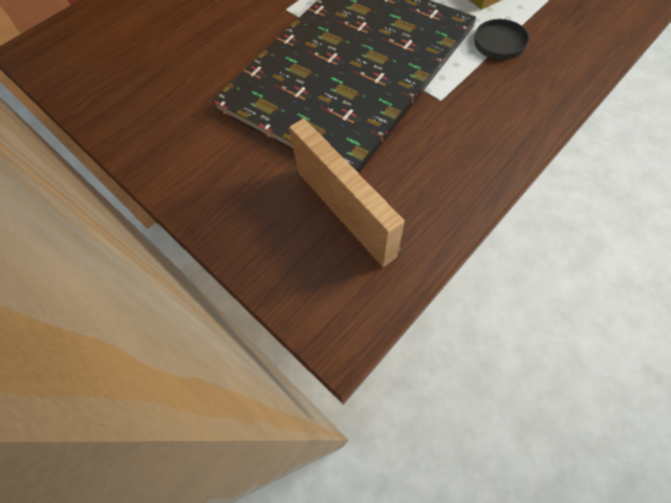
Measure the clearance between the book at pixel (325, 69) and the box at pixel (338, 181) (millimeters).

5

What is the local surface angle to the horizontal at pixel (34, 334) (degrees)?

90

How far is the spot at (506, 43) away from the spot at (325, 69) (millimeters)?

196

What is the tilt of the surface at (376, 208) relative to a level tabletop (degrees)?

0

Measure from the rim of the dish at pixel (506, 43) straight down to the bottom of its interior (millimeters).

6

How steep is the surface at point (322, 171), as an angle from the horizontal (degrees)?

89

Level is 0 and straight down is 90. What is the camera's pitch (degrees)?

64

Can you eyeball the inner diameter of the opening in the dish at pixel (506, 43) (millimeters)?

53

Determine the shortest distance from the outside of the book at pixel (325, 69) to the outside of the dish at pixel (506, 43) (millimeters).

7

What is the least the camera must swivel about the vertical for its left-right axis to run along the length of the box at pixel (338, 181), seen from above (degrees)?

53

